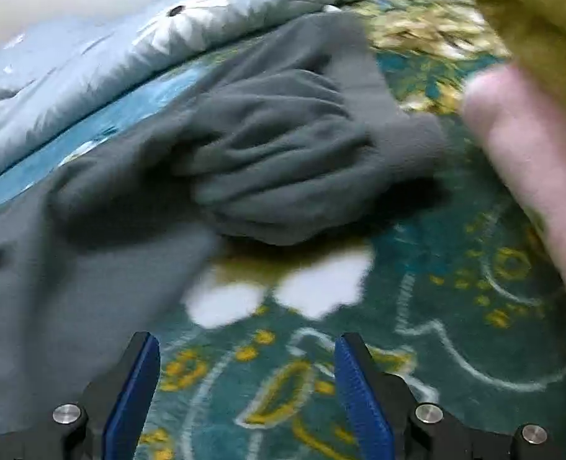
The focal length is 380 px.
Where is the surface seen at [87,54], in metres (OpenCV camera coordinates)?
(-0.401, -0.377, 0.674)

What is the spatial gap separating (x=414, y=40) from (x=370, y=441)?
37.2 cm

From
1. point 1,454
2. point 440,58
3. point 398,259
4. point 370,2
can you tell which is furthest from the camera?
point 370,2

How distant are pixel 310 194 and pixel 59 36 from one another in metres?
1.411

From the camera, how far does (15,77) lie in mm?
835

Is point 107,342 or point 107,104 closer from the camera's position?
point 107,342

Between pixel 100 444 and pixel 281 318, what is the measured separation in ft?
0.401

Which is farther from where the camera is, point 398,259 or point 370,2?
point 370,2

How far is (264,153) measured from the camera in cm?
18.7

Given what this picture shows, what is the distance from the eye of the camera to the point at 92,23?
129.0 cm

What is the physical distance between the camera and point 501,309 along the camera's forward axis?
0.467 feet

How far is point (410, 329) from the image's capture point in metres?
0.153

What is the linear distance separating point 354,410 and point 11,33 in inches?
80.60

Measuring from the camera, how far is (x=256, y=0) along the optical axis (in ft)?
1.597

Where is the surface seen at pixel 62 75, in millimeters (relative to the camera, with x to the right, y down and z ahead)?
(-444, -326, 649)

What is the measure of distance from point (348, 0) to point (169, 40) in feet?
0.902

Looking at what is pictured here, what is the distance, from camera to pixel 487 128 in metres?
0.160

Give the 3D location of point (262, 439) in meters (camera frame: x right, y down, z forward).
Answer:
(-0.007, 0.086, 0.141)

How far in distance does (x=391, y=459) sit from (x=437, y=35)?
1.267 feet

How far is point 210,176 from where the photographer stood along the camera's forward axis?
0.644 ft

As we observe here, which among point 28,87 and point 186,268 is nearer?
point 186,268

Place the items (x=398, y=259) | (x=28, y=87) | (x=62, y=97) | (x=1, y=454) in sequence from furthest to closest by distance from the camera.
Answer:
1. (x=28, y=87)
2. (x=62, y=97)
3. (x=398, y=259)
4. (x=1, y=454)

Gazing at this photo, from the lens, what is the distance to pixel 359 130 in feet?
0.602
